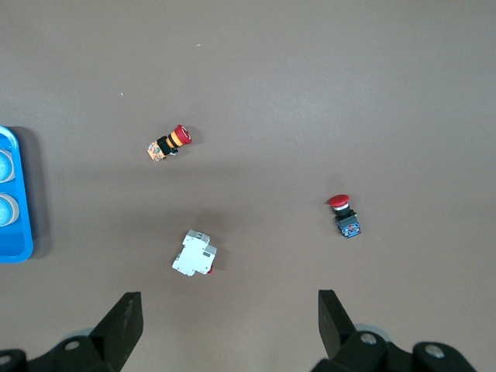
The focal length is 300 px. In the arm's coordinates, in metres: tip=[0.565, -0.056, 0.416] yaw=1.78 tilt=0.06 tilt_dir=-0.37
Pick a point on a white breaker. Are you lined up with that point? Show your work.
White breaker: at (197, 256)
Going straight down, the gripper lands at: (248, 182)
Offset right in the image ≈ -0.098 m
Offset up in the image ≈ -0.135 m
Image right, in the arm's axes = (cos(yaw), sin(yaw)) = (cos(1.78), sin(1.78)) = (-0.208, 0.978)
Image up, in the arm's axes = (-sin(yaw), cos(yaw)) = (-0.978, -0.208)
Move = offset right × image right + offset up × image up = -0.098 × (-0.208, 0.978) + (-0.135) × (-0.978, -0.208) = (0.152, -0.068) m
New position = tip + move = (0.565, -0.056) + (0.152, -0.068) = (0.717, -0.124) m
Distance to move = √(0.152² + (-0.068)²) = 0.167 m
Lined up (within 0.02 m)? 0.167 ≥ 0.02, so no
